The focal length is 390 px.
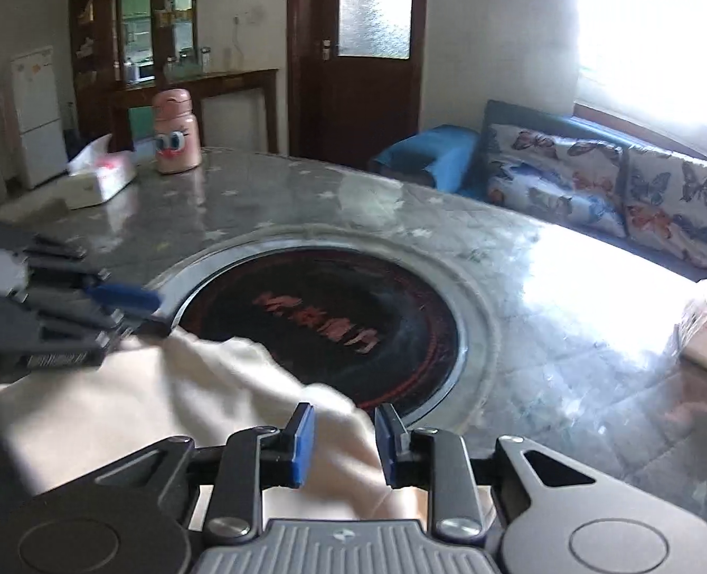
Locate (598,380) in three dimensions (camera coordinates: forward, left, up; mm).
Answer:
(251, -188, -67)

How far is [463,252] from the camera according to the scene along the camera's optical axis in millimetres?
401

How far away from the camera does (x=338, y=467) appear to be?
0.154m

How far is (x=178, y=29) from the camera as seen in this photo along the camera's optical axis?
7.929 ft

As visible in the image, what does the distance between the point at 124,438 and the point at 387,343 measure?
0.191 m

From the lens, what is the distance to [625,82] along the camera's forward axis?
163.9cm

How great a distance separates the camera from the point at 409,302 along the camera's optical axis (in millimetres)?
330

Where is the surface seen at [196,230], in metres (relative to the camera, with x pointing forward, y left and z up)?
(0.427, 0.182, 0.068)

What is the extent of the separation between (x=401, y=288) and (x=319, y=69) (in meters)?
2.351

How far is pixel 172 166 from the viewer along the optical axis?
2.017 ft

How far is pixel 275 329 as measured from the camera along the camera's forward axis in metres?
0.297

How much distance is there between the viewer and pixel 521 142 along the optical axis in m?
1.496

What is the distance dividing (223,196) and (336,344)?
1.094 ft

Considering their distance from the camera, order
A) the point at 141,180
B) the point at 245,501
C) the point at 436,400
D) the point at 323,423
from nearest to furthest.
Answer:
1. the point at 245,501
2. the point at 323,423
3. the point at 436,400
4. the point at 141,180

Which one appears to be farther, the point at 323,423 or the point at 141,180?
the point at 141,180

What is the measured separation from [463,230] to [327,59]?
2257 mm

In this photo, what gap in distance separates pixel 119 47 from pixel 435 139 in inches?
146.93

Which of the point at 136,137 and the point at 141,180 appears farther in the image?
the point at 136,137

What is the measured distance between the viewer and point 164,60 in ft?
8.452

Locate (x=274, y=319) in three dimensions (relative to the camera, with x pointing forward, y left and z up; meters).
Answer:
(0.305, 0.063, -0.026)

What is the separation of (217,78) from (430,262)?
2016 mm

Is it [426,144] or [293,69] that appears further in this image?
[293,69]

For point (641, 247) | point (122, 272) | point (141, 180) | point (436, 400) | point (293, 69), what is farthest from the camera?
point (293, 69)
